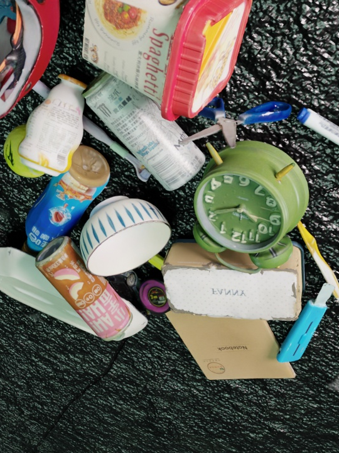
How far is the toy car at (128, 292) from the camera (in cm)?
84.6
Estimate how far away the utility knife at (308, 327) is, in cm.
75.5
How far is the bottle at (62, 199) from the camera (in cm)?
76.8
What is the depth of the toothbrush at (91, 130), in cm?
68.1
